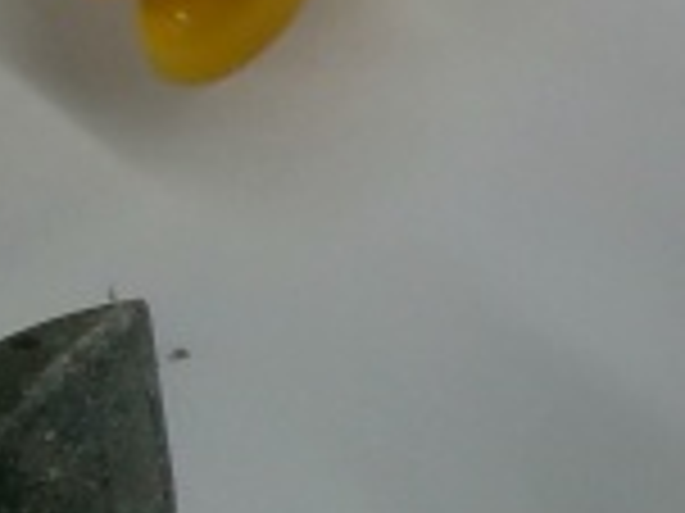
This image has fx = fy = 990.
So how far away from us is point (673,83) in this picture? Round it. 21cm
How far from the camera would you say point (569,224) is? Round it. 20cm
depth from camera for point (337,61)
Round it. 24cm
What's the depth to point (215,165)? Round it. 23cm
